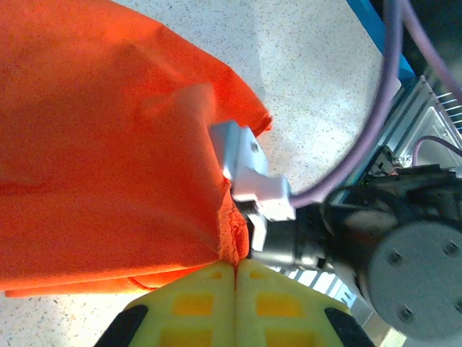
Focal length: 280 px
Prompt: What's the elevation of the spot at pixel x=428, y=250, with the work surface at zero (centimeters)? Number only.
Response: 26.4

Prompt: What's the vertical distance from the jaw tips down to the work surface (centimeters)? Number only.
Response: 25.5

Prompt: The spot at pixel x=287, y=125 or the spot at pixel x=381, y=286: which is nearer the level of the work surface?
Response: spot at pixel x=287, y=125

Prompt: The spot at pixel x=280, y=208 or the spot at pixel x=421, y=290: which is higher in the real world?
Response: spot at pixel x=421, y=290

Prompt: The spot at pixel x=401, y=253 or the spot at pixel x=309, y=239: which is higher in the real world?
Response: spot at pixel x=401, y=253

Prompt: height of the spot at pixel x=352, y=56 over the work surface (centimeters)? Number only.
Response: 0.0

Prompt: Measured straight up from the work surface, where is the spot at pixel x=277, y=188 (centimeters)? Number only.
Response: 22.4

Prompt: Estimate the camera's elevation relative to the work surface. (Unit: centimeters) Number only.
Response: 34.2

